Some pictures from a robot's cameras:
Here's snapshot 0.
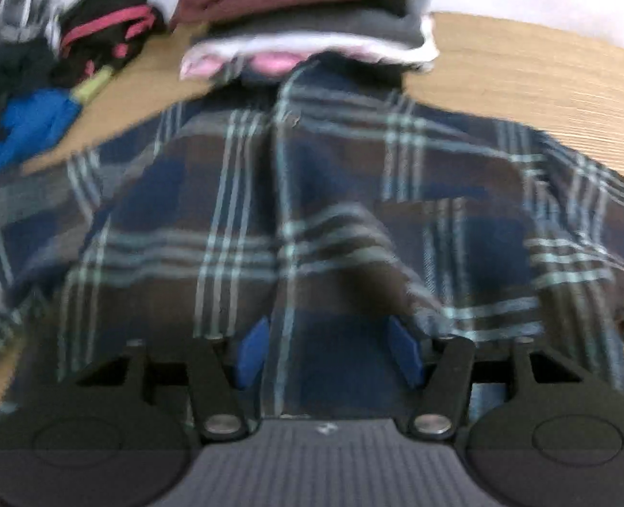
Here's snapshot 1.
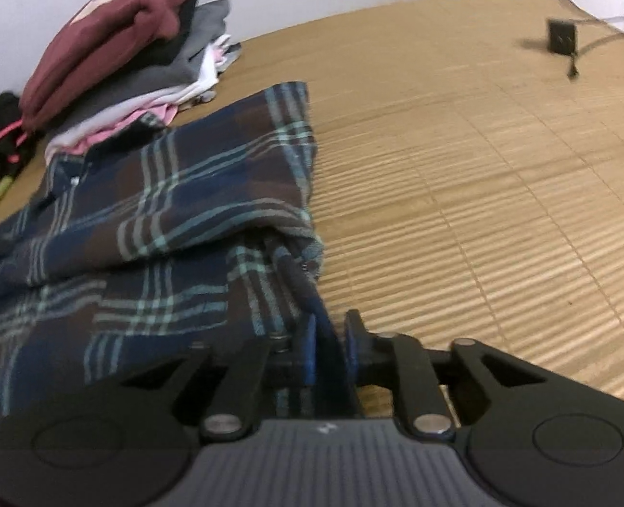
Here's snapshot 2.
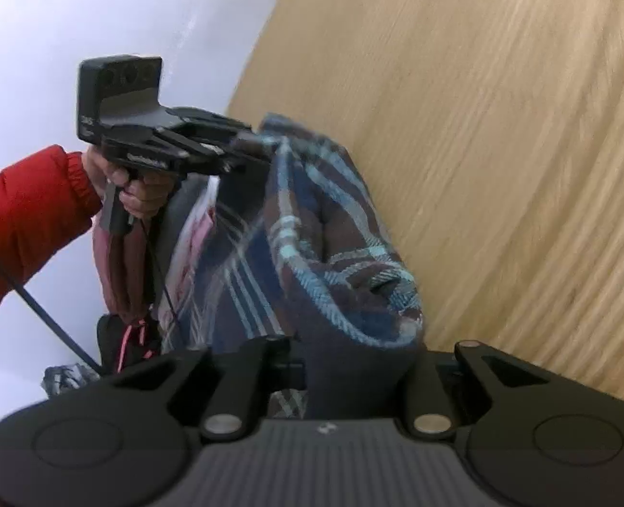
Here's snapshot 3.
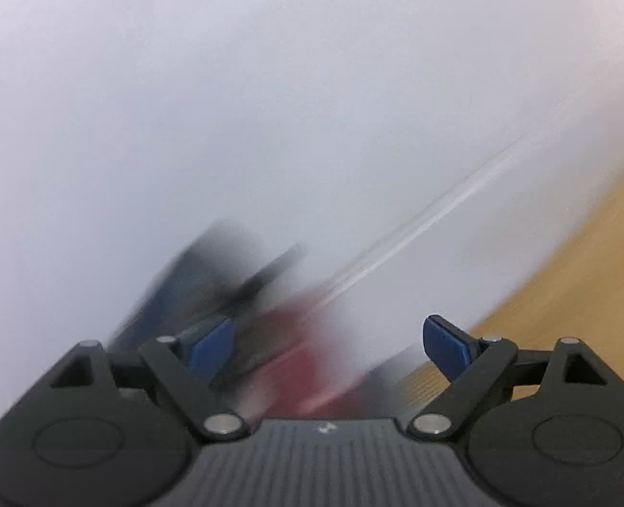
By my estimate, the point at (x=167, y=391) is seven centimetres from the camera.
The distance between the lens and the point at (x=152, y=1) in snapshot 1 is twenty-nine centimetres.
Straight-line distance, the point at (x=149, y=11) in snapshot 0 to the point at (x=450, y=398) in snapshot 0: seventy-one centimetres.
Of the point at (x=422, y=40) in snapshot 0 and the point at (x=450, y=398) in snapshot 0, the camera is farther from the point at (x=422, y=40) in snapshot 0.
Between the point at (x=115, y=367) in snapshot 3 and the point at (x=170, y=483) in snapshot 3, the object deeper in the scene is the point at (x=115, y=367) in snapshot 3.
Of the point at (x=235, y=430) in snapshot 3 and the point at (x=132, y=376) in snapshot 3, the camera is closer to the point at (x=235, y=430) in snapshot 3.
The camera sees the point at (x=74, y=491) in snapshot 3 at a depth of four centimetres.
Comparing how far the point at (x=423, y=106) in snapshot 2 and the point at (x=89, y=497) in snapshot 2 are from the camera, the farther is the point at (x=423, y=106) in snapshot 2.
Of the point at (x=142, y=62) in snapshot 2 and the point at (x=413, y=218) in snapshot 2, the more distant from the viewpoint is the point at (x=142, y=62) in snapshot 2.
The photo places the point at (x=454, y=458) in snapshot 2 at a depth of five centimetres.
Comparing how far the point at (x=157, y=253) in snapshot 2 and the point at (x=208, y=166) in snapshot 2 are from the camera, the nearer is the point at (x=208, y=166) in snapshot 2.
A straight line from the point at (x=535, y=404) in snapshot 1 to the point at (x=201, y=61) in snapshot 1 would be forty-four centimetres long.
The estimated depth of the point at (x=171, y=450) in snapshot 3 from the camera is five centimetres.
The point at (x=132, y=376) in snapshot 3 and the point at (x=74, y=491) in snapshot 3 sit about four centimetres from each other.
